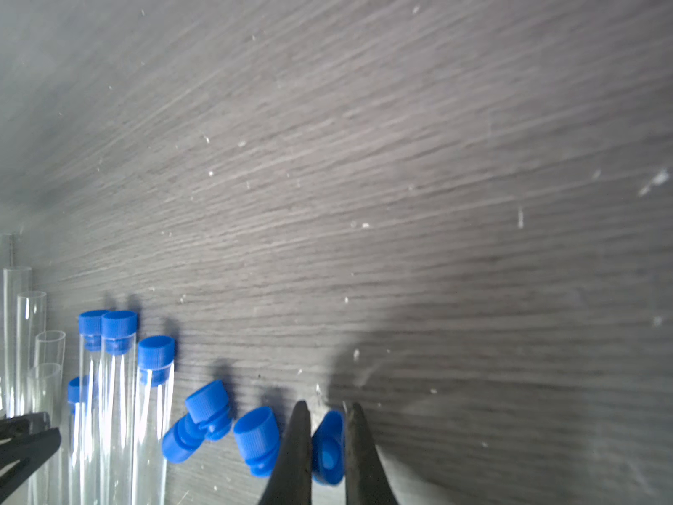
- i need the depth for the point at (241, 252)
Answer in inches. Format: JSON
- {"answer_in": 4.8}
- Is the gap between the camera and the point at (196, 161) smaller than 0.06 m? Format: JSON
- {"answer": false}
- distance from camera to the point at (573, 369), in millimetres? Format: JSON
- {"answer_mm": 70}
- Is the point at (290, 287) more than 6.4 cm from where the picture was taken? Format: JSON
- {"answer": true}
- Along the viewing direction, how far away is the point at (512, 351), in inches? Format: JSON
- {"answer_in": 3.0}
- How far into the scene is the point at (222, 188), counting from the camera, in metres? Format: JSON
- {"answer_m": 0.124}
